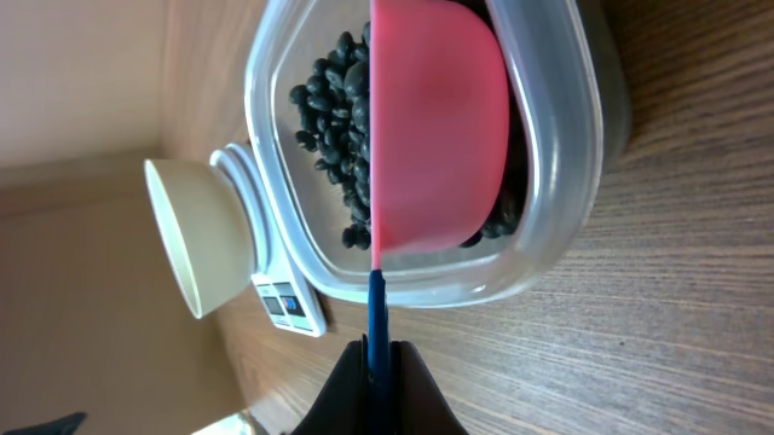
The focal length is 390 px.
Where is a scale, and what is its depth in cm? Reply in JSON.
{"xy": [288, 297], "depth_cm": 40.8}
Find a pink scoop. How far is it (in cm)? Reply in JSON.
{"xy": [439, 80], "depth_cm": 9.7}
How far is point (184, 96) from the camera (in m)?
0.634
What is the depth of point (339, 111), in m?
0.171
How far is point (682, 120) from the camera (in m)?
0.115
